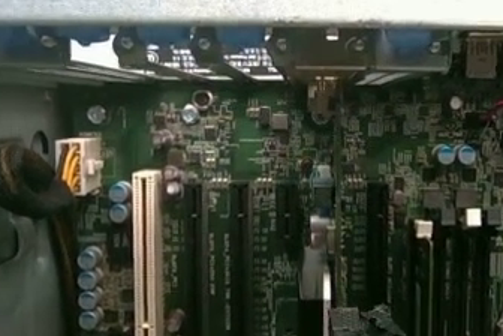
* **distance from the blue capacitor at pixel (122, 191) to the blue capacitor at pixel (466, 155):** 6.0 in.
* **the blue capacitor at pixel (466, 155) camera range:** 10.3 in.
